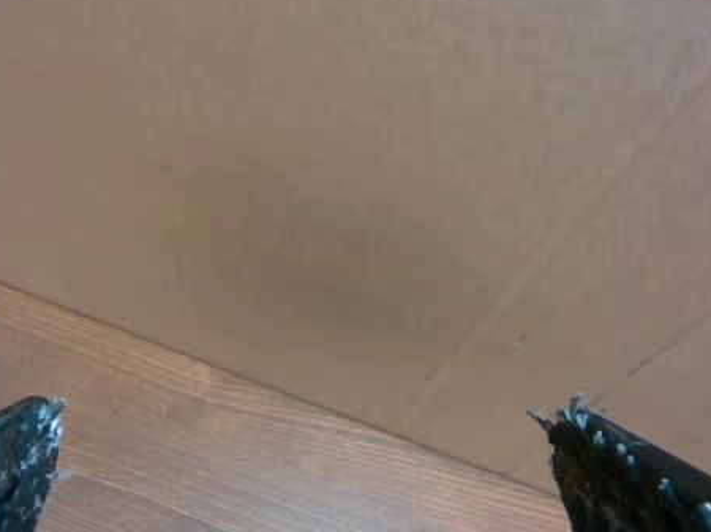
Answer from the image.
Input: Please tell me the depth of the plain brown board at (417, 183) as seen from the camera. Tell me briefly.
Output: Estimated at 38.6 centimetres.
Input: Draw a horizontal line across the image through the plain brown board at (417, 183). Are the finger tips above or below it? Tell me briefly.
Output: In the image, the finger tips are below the plain brown board at (417, 183).
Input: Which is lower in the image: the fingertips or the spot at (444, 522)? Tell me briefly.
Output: The spot at (444, 522) is lower in the image.
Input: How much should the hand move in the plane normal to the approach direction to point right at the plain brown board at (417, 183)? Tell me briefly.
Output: Go 7.8 centimetres to the right and 5.4 centimetres down.
